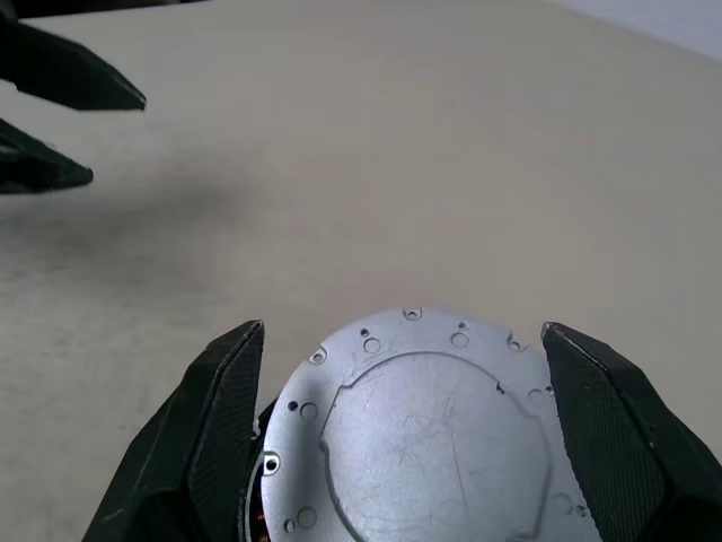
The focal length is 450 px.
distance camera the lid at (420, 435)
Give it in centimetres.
It's 9.6 centimetres away.
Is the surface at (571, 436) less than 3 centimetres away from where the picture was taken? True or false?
false
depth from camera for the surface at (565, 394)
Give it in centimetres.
About 8.8 centimetres from the camera.
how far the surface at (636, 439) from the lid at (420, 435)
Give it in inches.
Close to 1.7 inches.
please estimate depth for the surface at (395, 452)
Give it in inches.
The depth is 3.7 inches.
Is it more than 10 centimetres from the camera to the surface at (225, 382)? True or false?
false
